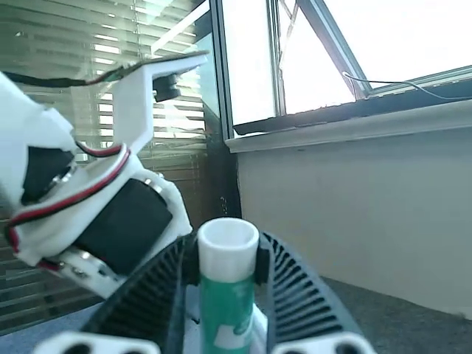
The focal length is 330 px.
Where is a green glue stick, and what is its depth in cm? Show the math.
Pixel: (228, 240)
Edge pixels: (200, 285), (253, 285)
Span in pixels = 253 - 200 = 53 px
True span ~ 1.9 cm
Depth = focal length * true span / span in pixels = 330 * 1.9 / 53 = 11.8 cm
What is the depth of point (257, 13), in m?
0.86
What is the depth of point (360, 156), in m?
0.52
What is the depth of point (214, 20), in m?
0.77
